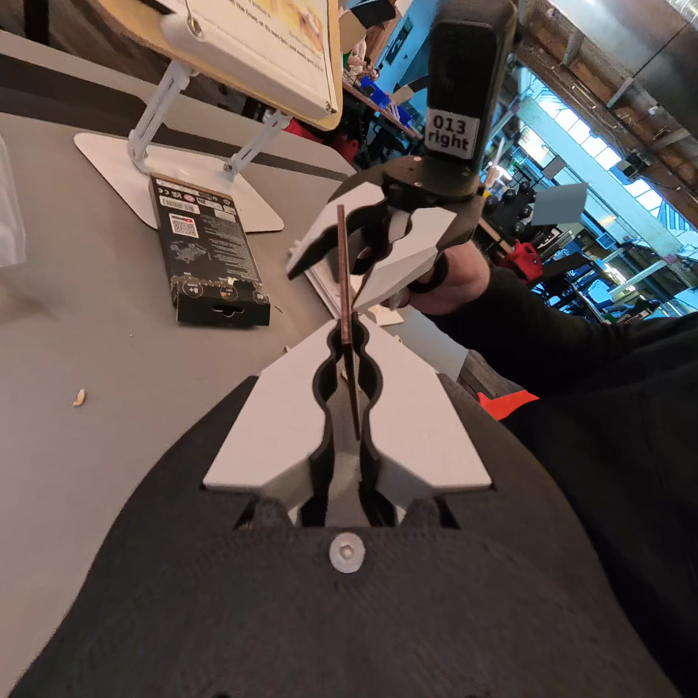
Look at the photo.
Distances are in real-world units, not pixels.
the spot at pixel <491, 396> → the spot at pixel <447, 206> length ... 2366 mm
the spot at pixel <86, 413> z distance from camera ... 195 mm
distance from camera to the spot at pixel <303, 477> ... 68 mm
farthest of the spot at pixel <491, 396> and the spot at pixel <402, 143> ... the spot at pixel <402, 143>
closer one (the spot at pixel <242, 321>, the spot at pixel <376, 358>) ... the spot at pixel <376, 358>
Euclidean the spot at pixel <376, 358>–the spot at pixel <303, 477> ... 47 mm
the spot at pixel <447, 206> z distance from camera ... 201 mm
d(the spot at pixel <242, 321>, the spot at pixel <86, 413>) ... 149 mm
